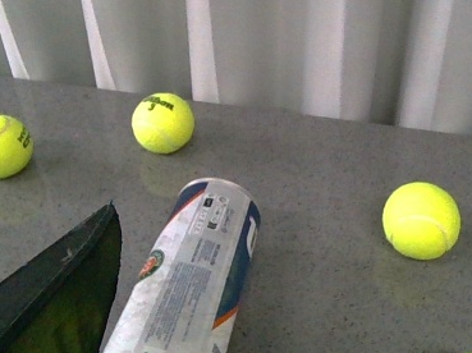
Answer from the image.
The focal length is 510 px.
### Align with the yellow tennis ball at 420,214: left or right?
Right

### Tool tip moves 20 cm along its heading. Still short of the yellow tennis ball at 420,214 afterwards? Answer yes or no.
Yes

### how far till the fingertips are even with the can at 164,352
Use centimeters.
11.0 cm

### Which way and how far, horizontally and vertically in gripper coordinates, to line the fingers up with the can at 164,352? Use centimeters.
7.8 cm left and 20.3 cm down

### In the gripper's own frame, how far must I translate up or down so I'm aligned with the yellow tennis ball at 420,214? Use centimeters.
22.6 cm down

